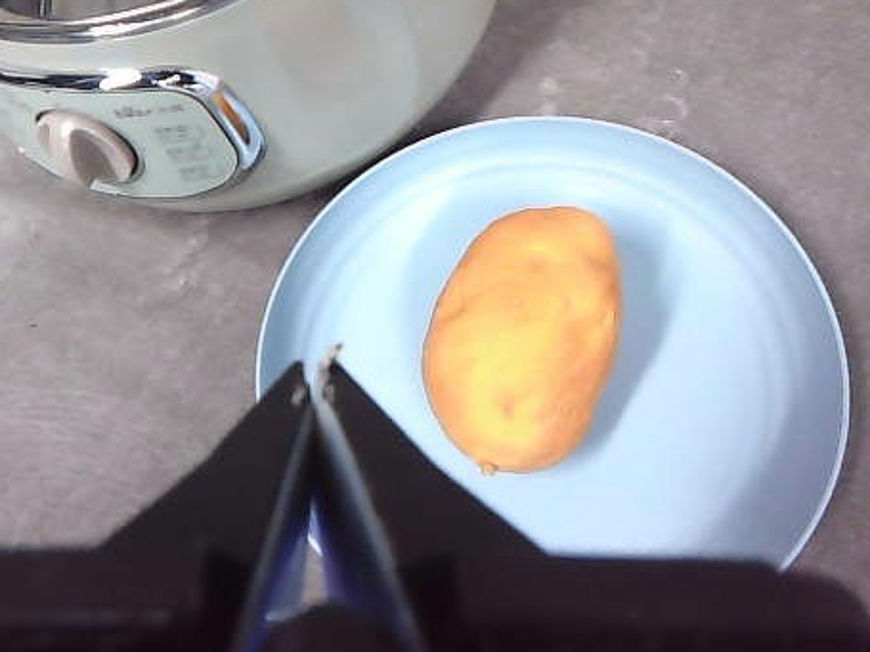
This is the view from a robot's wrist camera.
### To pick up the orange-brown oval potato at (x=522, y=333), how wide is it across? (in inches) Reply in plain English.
2.4 inches

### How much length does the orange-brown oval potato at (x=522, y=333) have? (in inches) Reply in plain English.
About 3.6 inches.

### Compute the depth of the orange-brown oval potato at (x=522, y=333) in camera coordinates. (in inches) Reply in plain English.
It's 10.8 inches away.

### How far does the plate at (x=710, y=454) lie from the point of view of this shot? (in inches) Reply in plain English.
Maybe 11.6 inches.

